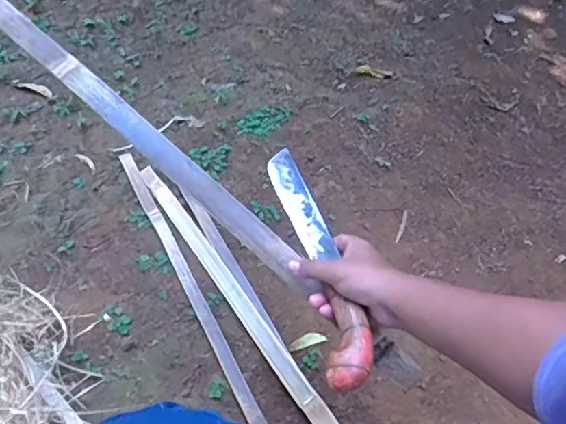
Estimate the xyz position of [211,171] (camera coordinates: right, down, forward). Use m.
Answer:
(-0.152, -0.085, 1.153)

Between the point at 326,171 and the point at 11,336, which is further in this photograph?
the point at 326,171

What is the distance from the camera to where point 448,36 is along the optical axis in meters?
1.506

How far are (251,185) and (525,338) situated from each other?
0.756 metres

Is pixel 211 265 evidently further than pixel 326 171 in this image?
No

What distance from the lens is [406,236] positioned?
3.487ft

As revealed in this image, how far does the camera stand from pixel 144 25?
59.24 inches

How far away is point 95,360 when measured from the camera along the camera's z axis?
874mm

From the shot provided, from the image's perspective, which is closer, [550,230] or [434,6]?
[550,230]

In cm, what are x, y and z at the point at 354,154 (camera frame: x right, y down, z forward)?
(15.8, -12.7, 120.6)

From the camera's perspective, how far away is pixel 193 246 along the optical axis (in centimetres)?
101.1

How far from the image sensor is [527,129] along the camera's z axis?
1.264 metres

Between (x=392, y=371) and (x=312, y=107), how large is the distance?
2.642 ft

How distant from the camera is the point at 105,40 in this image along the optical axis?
4.736 ft

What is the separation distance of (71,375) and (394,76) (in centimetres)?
100.5

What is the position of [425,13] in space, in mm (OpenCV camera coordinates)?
(413, -577, 1579)

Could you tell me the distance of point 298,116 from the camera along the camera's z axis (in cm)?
126.6

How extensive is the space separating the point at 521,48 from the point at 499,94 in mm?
233

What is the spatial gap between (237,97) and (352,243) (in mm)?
780

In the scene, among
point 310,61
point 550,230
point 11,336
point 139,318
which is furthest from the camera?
point 310,61

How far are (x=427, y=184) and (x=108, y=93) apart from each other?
699mm

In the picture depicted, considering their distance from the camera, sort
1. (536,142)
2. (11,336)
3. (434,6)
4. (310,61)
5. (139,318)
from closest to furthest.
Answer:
(11,336) → (139,318) → (536,142) → (310,61) → (434,6)

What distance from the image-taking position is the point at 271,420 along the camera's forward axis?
2.794 ft
